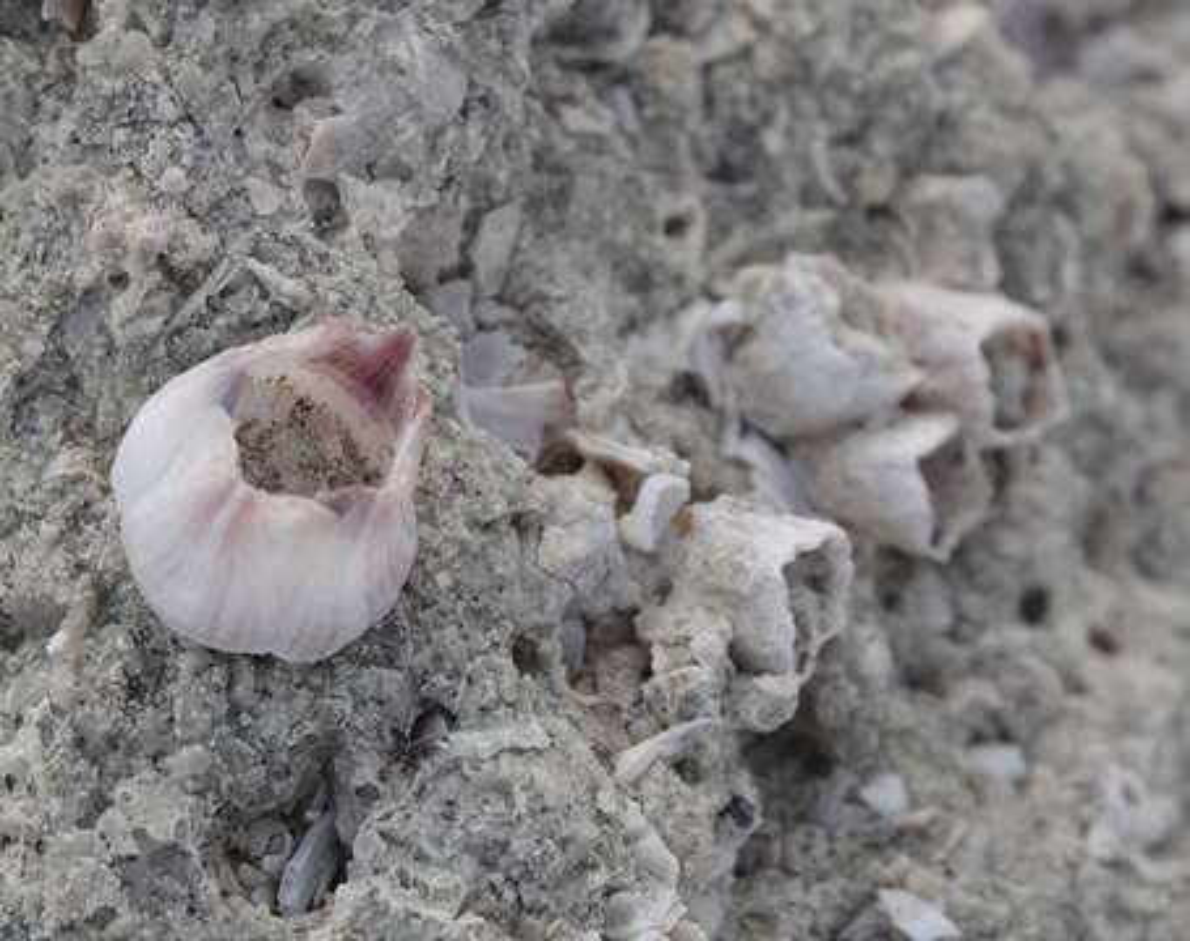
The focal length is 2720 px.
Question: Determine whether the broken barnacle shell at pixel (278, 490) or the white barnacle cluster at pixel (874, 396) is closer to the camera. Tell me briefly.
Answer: Looks like the broken barnacle shell.

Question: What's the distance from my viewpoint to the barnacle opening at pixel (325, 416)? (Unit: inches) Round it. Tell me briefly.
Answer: Its depth is about 4 inches.

